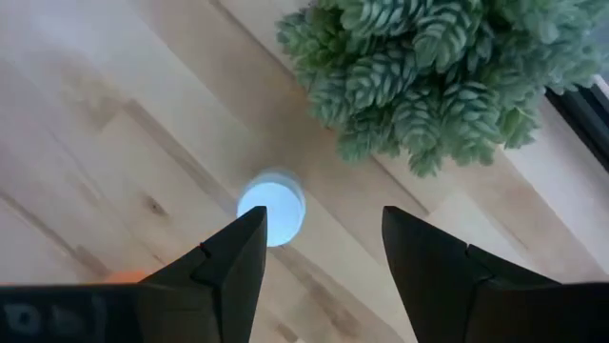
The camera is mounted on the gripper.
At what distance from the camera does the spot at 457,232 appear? 26.3 cm.
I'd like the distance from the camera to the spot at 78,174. 23.4 cm.
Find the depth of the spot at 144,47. 23.1 cm.
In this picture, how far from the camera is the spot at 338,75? 13.3 cm.
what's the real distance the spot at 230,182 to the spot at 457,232 19.5 cm.
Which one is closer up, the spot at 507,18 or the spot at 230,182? The spot at 507,18.
